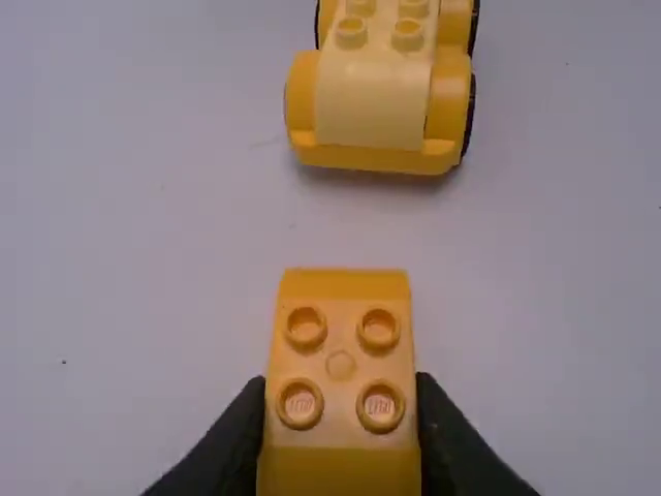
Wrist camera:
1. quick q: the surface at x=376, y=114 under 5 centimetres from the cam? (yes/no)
no
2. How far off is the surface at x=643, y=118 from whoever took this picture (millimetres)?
144 millimetres
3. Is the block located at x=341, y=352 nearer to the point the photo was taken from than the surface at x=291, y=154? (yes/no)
yes
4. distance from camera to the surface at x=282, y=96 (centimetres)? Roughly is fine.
17 centimetres
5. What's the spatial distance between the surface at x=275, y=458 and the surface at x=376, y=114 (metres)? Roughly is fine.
0.09 metres
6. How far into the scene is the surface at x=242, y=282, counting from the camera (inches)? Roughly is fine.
5 inches
